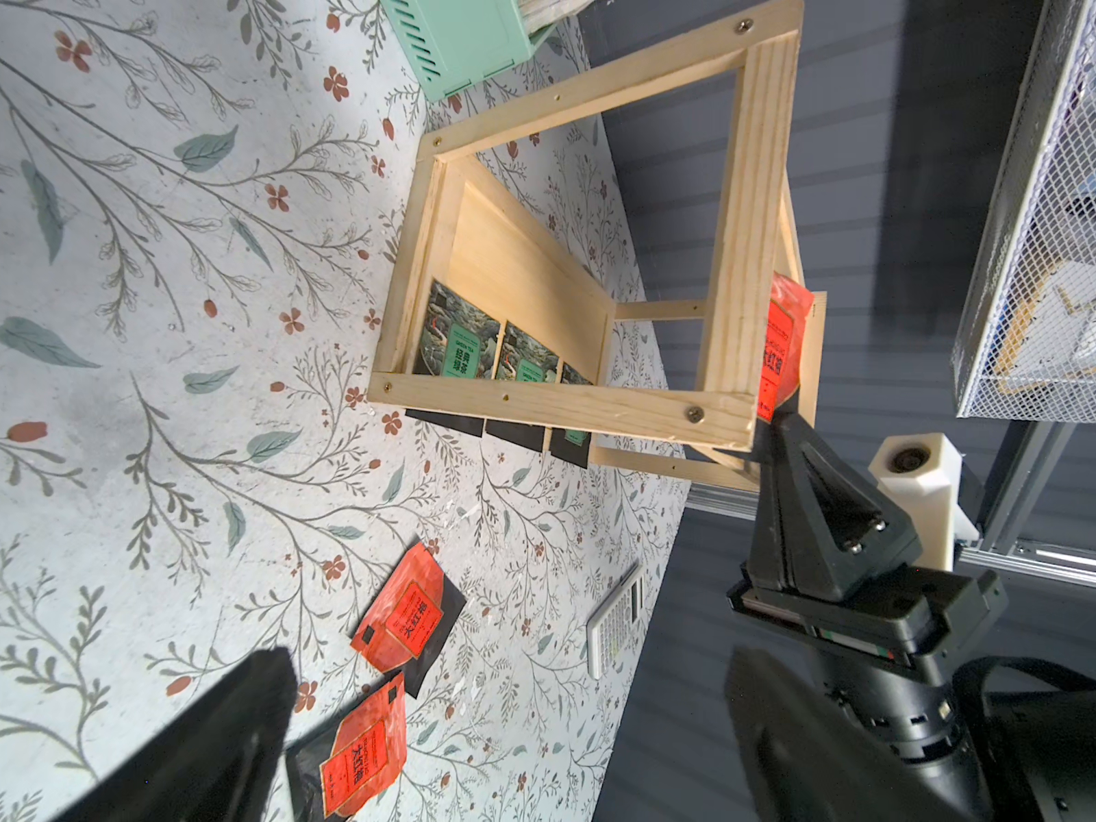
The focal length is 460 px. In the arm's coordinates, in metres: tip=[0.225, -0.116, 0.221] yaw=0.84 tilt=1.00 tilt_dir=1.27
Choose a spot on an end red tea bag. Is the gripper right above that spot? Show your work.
End red tea bag: pixel (416, 609)
Spot straight below the gripper: (143, 496)
Offset right in the picture ≈ 0.160 m
Offset up in the picture ≈ -0.120 m
Picture right, in the arm's axes = (cos(yaw), sin(yaw)) = (cos(0.84), sin(0.84)) = (0.667, 0.745)
Picture up, in the arm's axes = (-sin(yaw), cos(yaw)) = (-0.745, 0.667)
Move = offset right × picture right + offset up × picture up = 0.160 × (0.667, 0.745) + (-0.120) × (-0.745, 0.667) = (0.196, 0.039) m
Target = tip + move = (0.225, -0.116) + (0.196, 0.039) = (0.421, -0.077) m
Distance to move = √(0.196² + 0.039²) = 0.200 m
Lined up (within 0.02 m)? 0.200 ≥ 0.02, so no
